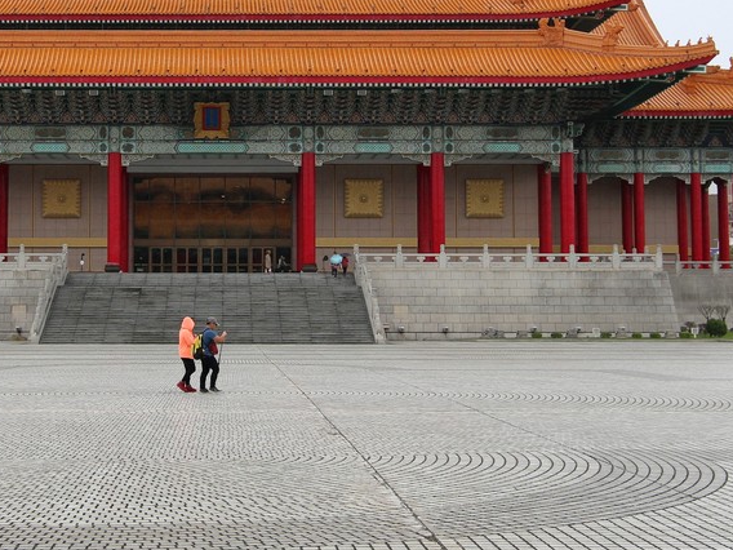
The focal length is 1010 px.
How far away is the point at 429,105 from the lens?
38.4 meters

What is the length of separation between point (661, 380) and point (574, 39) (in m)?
24.0

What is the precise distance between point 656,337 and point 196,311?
14.7 meters

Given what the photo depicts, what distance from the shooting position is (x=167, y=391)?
51.6ft

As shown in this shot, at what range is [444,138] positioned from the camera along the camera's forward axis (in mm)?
39144

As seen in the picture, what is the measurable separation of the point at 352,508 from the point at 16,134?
32873 millimetres

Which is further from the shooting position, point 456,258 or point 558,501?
point 456,258

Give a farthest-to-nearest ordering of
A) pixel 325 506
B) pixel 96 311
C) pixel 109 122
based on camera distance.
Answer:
pixel 109 122
pixel 96 311
pixel 325 506

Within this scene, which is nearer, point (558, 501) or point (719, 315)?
point (558, 501)

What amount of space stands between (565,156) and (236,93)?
12815 millimetres

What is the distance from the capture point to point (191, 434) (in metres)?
11.2

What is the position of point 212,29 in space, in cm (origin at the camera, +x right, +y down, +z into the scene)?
(-611, -981, 3952)

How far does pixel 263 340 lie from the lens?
98.7 ft

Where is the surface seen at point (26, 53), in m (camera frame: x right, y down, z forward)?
(-12.76, -8.34, 36.49)

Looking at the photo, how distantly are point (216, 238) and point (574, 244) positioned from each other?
14.4 m

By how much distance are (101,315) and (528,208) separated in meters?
19.3

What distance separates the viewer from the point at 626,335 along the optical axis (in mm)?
34105

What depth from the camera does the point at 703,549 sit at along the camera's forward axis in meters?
6.93

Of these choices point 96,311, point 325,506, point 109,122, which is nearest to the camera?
point 325,506

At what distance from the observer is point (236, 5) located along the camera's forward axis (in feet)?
131

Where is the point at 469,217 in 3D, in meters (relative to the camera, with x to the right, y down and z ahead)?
(4.10, -2.39, 42.33)

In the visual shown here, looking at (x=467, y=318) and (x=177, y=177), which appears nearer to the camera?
(x=467, y=318)

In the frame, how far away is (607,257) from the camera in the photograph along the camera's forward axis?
36.1 metres
